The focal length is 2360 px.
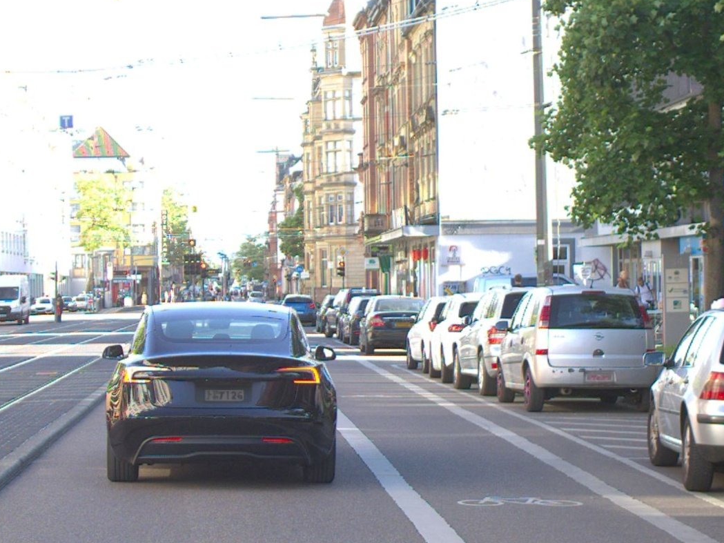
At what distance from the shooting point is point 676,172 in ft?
164

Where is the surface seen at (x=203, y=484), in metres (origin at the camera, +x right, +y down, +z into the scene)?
(-1.19, 1.59, 17.72)

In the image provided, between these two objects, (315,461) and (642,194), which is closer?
(315,461)

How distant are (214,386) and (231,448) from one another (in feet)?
1.60

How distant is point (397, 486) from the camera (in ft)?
64.1

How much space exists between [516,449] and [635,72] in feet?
73.4

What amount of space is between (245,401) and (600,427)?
10623mm

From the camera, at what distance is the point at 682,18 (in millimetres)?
45140

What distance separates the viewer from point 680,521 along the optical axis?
16.7 metres

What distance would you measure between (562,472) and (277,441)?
4.13m

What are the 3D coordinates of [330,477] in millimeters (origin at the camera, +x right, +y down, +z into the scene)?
(-242, 1598, 18449)

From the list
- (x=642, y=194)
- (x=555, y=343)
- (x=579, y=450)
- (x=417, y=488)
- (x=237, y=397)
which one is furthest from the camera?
(x=642, y=194)

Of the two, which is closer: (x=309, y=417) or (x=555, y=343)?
(x=309, y=417)

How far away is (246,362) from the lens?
17732 millimetres

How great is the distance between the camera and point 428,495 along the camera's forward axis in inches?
741

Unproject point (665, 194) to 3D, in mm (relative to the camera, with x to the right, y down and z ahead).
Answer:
(5744, -1440, 45163)

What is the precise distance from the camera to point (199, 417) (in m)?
17.7

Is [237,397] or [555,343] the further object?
[555,343]

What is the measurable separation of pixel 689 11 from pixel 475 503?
90.6ft

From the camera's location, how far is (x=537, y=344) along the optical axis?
31685 millimetres

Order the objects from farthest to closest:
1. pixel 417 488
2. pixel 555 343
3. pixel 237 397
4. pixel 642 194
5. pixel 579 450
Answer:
pixel 642 194, pixel 555 343, pixel 579 450, pixel 417 488, pixel 237 397

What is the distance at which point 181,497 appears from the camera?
724 inches

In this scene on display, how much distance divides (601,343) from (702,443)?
11.2m
